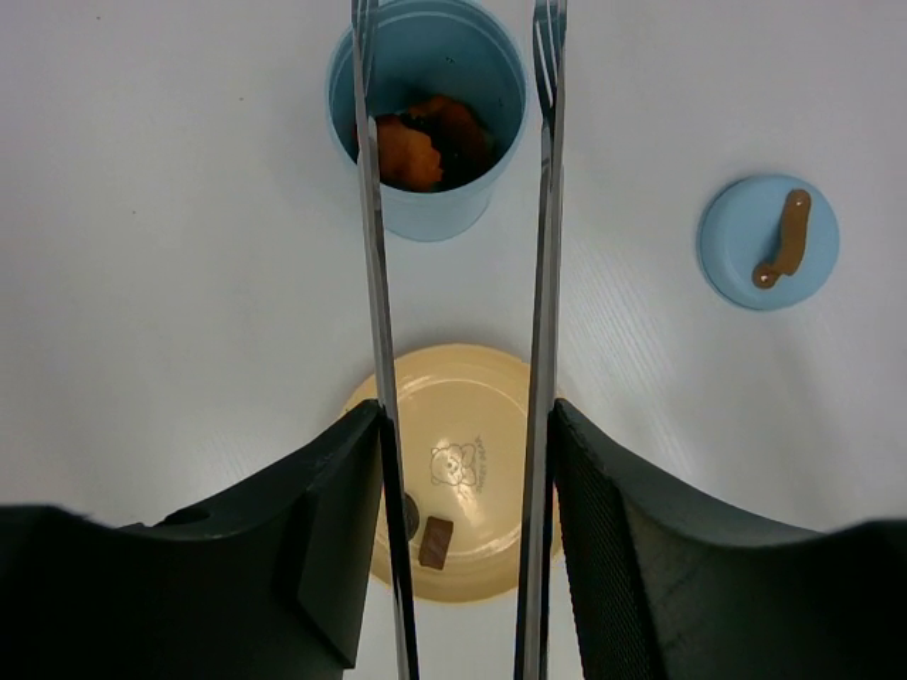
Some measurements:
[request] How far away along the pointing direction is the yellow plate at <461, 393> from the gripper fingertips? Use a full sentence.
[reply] In the pointing direction, the distance still to close between the jaws and the yellow plate at <461, 393> is 16.7 centimeters.
